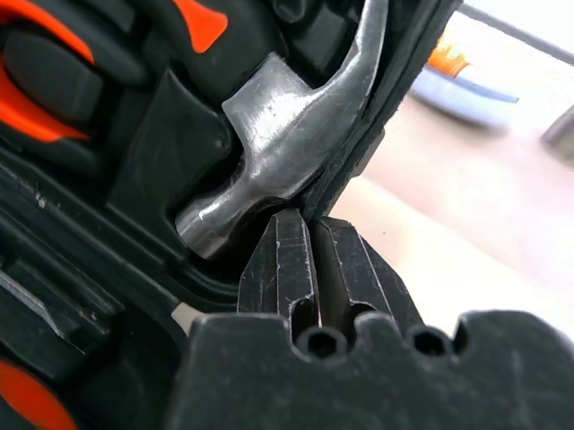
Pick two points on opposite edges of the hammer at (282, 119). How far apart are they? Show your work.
Real size ≈ 3.4 cm
Opposite edges: (245, 83), (326, 162)
Size in pixels = √((326 − 245)² + (162 − 83)²) = 113 px
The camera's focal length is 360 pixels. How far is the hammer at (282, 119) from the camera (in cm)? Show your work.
Depth = focal length × real size ÷ size in pixels = 360 × 3.4 ÷ 113 = 10.8 cm
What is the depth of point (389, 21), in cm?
9.3
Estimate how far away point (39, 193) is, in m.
0.14
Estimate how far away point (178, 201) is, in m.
0.13
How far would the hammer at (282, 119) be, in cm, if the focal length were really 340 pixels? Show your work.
Depth = focal length × real size ÷ size in pixels = 340 × 3.4 ÷ 113 = 10.2 cm
